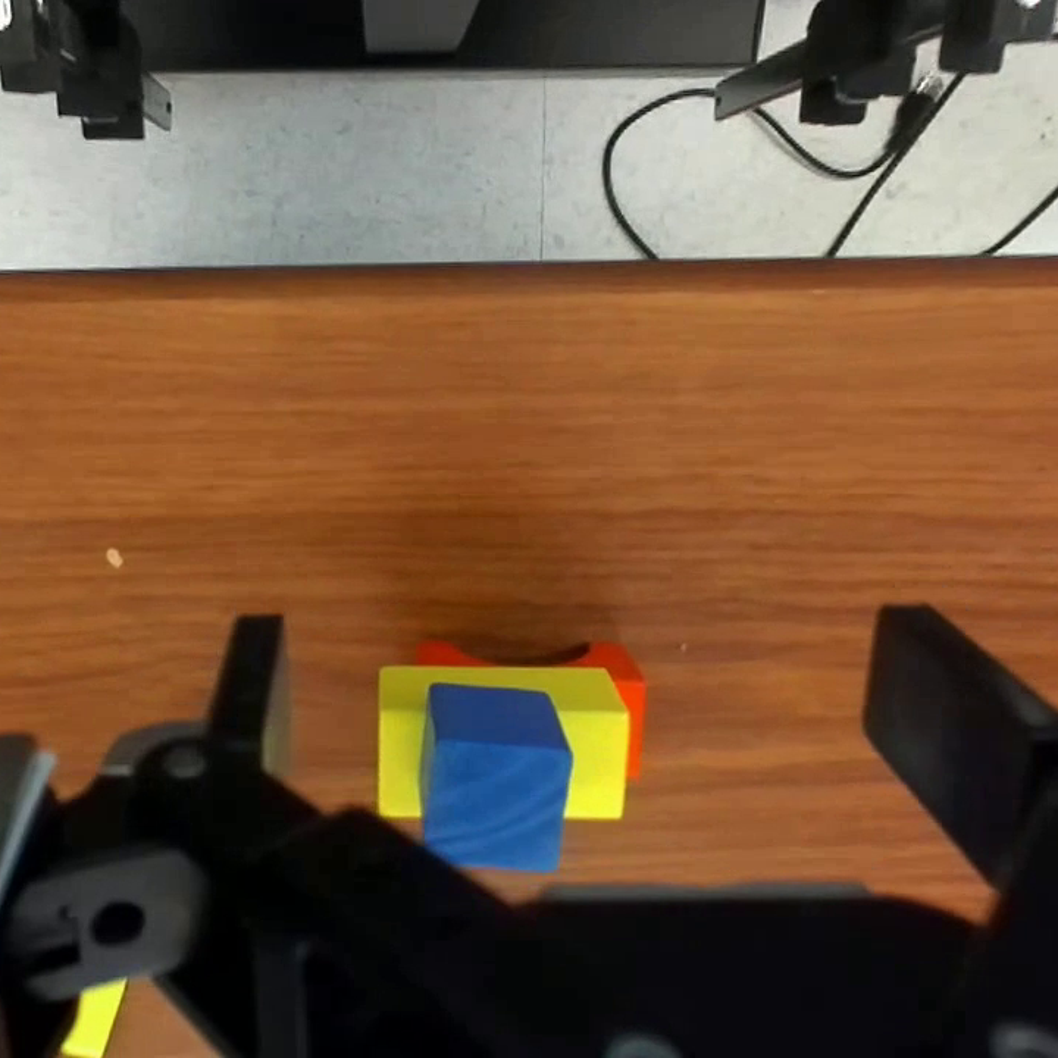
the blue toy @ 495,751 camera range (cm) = 23.2
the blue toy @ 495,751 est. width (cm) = 3.2
